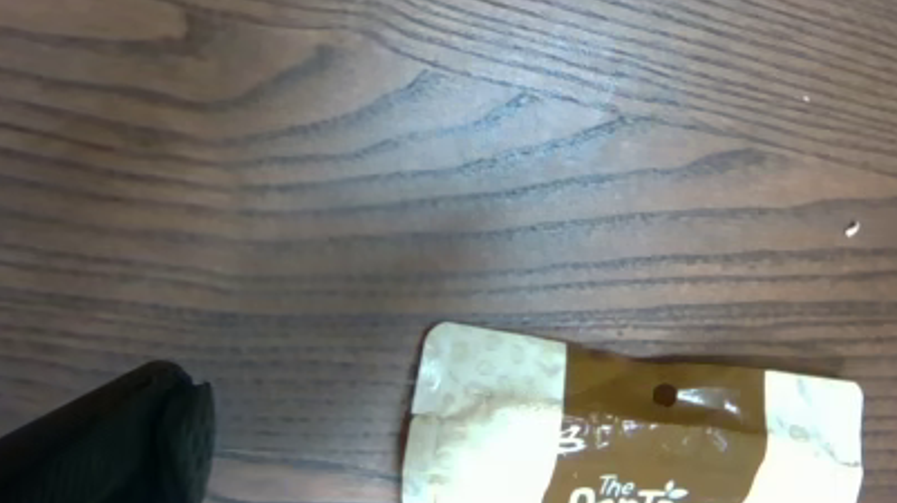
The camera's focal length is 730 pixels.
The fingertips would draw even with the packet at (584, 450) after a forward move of 8.5 cm.
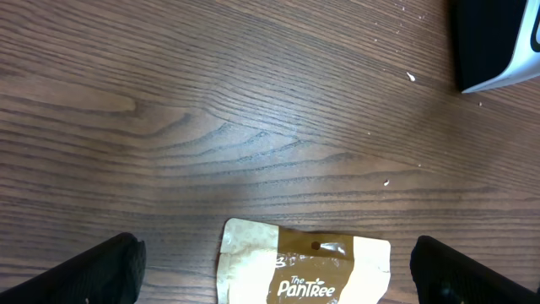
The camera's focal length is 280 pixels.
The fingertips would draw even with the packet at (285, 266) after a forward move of 8.5 cm.
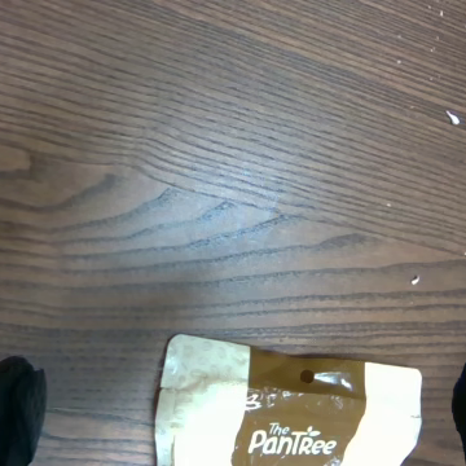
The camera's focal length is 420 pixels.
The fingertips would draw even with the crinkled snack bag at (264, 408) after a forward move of 8.5 cm.
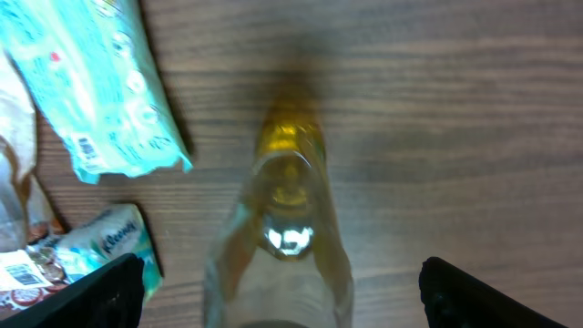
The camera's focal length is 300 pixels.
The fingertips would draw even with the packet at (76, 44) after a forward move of 9.6 cm.
